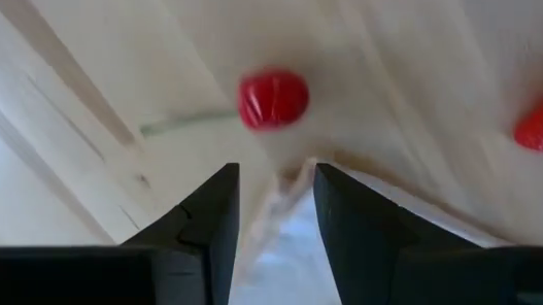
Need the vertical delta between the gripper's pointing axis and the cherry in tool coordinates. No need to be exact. Up 22 mm.
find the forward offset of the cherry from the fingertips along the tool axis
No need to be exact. 23 mm.
